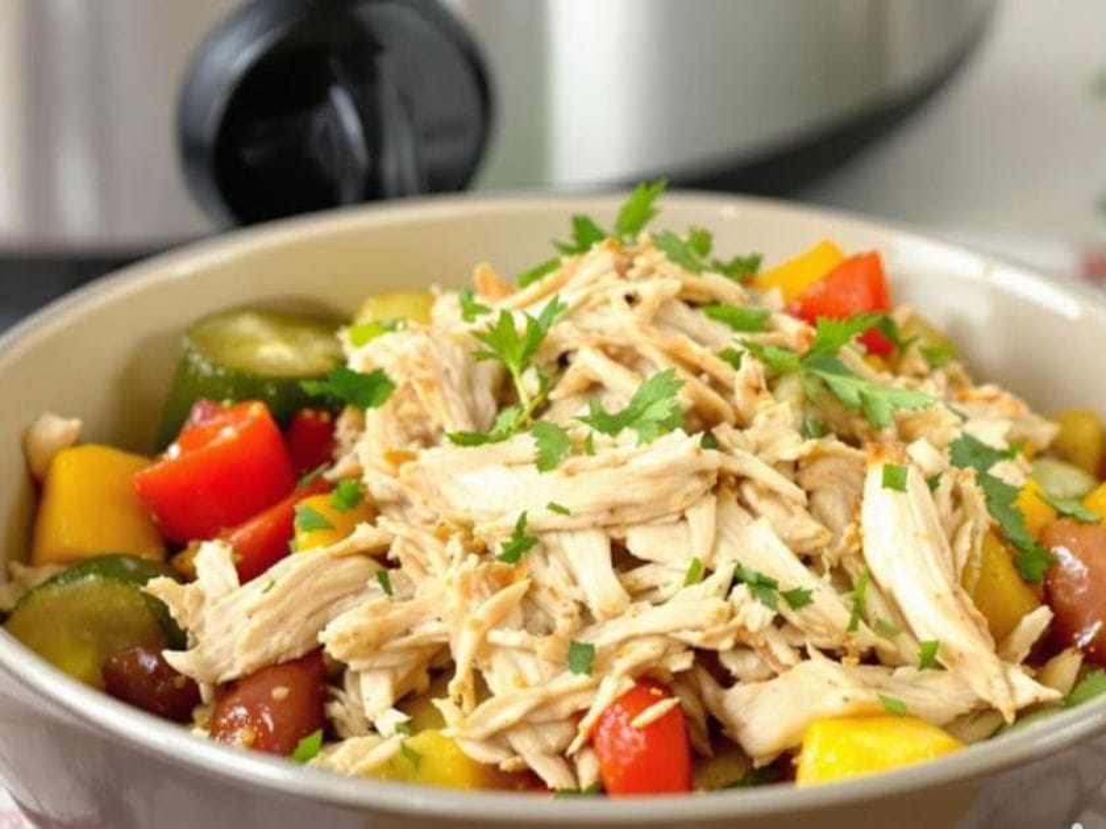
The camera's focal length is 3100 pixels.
The parsley leaf located at (x=643, y=409): more than 300 millimetres from the lens or not? (Y/N)
Y.
From this vantage point, how far off is the red bell pepper chunk located at (x=216, y=474)? No need to be exact.
~447 millimetres.
I'd like the distance from the camera to point (x=207, y=694). No need to be exact.
~413 millimetres.
